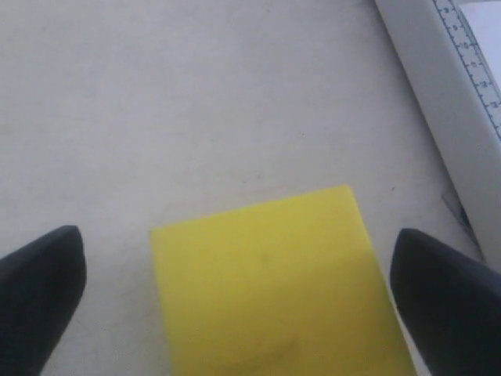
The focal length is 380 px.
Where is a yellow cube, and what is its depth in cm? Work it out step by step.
Location: (272, 287)
Endpoints: (164, 319), (383, 279)
Size in the image = sqrt((383 - 164)^2 + (319 - 279)^2) = 223 px
Physical size: about 6.0 cm
Depth = focal length * physical size / size in the image = 380 * 6.0 / 223 = 10.2 cm
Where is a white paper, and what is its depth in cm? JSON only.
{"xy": [482, 15], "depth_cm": 17.8}
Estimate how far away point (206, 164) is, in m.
0.173
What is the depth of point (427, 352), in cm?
9.3
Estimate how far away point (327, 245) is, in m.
0.106
